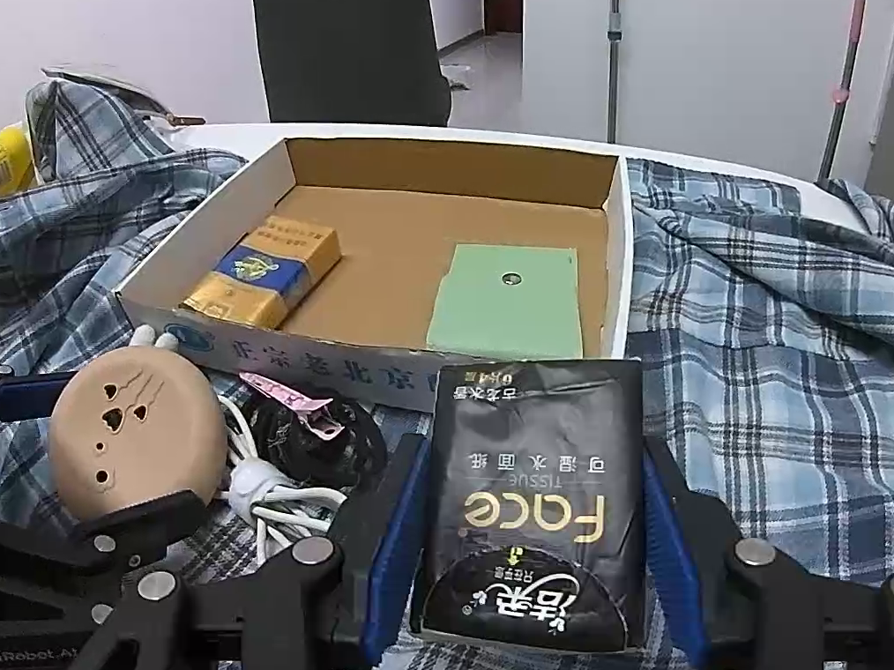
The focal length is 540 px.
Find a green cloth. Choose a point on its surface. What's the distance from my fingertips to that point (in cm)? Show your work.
Where the fingertips would meet: pixel (529, 457), depth ≈ 12.9 cm
Green cloth: pixel (495, 318), depth ≈ 25.5 cm
Forward = object depth − fingertip depth = 25.5 − 12.9 = 12.6 cm
Right of the fingertips ≈ -1.5 cm
Down from the fingertips ≈ -3.2 cm
Distance = √(forward² + right² + down²) = √(12.6² + (-1.5)² + (-3.2)²) = 13.1 cm
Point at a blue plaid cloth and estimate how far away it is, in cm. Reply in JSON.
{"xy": [829, 382], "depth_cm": 23.7}
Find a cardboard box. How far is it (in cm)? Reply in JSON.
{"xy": [403, 198], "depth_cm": 35.3}
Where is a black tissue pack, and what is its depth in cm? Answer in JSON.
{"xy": [535, 549], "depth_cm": 9.9}
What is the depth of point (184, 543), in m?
0.158
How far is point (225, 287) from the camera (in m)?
0.252
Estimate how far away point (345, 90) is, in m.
1.036
